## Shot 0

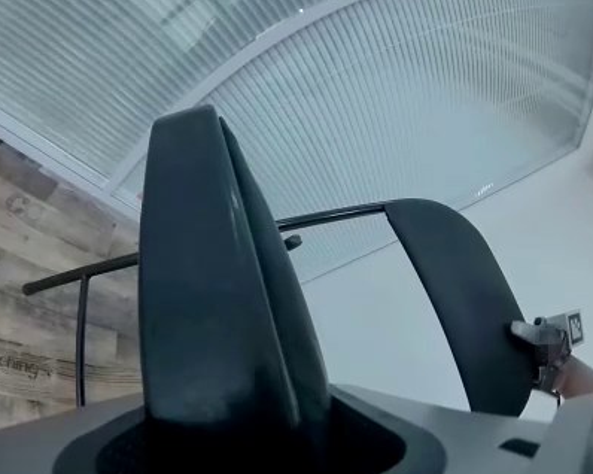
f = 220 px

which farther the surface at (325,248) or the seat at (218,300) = surface at (325,248)
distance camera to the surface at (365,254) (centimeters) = 132.5
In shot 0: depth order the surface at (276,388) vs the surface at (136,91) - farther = surface at (136,91)
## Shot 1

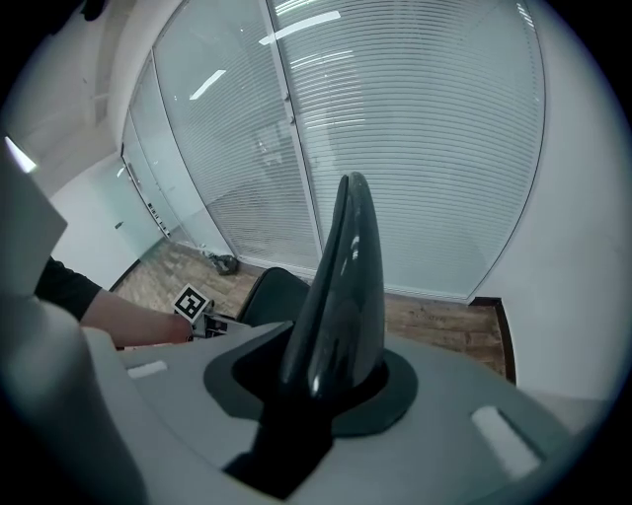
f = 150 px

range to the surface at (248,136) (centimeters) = 65.8
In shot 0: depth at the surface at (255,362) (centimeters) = 7.1
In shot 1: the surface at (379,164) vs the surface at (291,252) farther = surface at (291,252)
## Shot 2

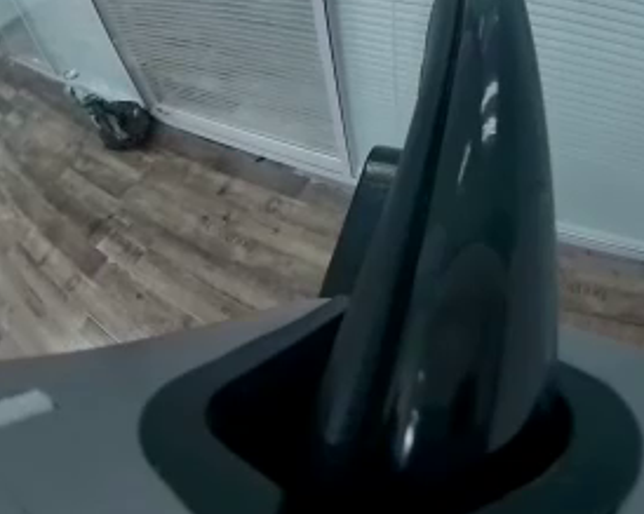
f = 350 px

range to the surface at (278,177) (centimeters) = 134.6
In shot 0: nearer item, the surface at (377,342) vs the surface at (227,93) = surface at (227,93)
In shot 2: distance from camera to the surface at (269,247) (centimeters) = 120.8
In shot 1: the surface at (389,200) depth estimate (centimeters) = 63.5
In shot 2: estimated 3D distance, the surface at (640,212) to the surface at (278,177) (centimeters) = 122.6
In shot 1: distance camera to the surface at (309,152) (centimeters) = 62.4
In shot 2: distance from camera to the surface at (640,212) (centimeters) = 76.2
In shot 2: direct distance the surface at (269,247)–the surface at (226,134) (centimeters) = 55.0
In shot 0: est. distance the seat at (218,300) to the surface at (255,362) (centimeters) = 2.9
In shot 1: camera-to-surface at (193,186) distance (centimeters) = 109.7
